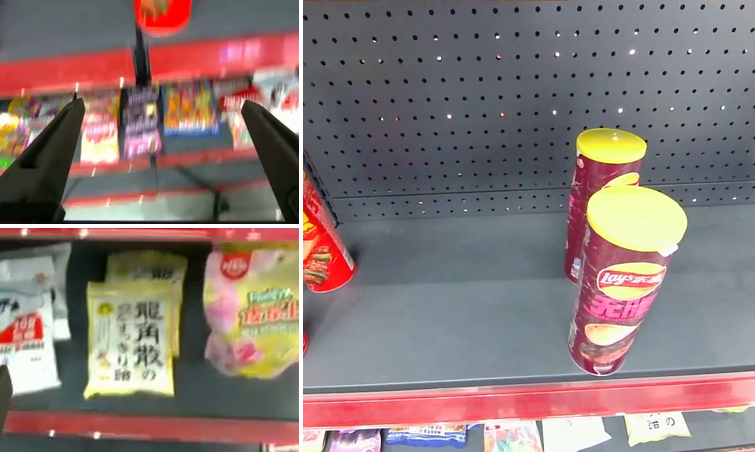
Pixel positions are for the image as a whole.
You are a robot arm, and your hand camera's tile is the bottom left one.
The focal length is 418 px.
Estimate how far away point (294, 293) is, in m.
0.49
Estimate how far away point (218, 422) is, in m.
0.61
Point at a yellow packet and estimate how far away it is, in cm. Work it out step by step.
Position in the image: (130, 338)
Opposite edges: (128, 394), (130, 282)
Span in pixels = √((130 − 128)² + (394 − 282)²) = 112 px
Real span ≈ 17.8 cm
Depth = focal length × real span / span in pixels = 418 × 17.8 / 112 = 66.4 cm
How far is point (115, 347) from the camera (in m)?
0.63
